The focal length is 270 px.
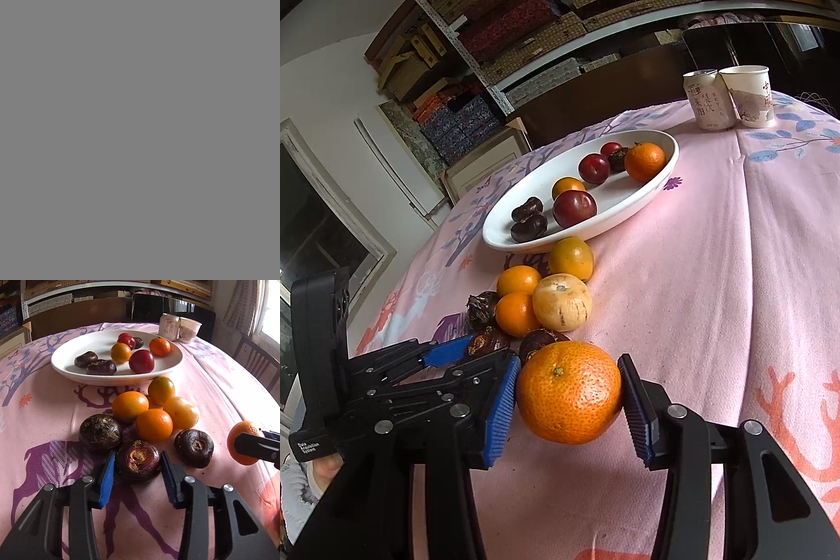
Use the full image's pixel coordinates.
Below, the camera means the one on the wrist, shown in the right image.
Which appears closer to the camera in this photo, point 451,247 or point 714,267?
point 714,267

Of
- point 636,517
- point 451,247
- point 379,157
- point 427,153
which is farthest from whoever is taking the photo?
point 427,153

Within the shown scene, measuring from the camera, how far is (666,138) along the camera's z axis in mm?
264

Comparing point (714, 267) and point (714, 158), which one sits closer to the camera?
point (714, 267)

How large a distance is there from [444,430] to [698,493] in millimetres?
68

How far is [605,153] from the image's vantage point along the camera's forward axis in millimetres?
332

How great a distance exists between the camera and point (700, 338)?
130mm

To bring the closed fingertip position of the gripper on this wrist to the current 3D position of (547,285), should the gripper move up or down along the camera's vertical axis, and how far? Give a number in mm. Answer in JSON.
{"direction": "up", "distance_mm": 40}

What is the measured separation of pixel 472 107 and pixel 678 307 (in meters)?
1.572

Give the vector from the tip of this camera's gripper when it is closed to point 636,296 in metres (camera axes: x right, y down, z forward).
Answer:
(0.047, -0.032, 0.052)

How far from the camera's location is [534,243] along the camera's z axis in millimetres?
225

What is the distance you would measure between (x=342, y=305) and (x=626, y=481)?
20.4 cm

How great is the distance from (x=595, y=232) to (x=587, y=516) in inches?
7.99

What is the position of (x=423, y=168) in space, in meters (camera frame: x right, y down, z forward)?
(-0.864, -0.710, 1.411)

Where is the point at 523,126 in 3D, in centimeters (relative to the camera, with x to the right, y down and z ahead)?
(-18.5, -76.7, 116.4)

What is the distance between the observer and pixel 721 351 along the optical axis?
0.117m

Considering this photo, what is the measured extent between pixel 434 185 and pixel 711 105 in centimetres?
162.6

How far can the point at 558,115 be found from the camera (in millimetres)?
1089

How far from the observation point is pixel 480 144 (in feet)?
4.185

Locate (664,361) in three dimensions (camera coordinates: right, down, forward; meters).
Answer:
(0.058, 0.045, 0.134)

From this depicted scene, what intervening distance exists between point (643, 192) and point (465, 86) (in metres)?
1.858

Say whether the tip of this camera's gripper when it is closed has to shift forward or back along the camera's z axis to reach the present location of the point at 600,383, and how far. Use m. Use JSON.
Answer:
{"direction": "back", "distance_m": 0.033}

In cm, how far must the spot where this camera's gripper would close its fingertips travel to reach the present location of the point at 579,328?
5.9

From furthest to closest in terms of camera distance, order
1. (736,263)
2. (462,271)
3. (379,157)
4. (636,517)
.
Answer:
(379,157) > (462,271) > (736,263) > (636,517)

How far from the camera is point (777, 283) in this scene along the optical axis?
0.119 meters

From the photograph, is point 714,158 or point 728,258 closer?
point 728,258

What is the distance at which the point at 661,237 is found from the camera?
0.674 ft
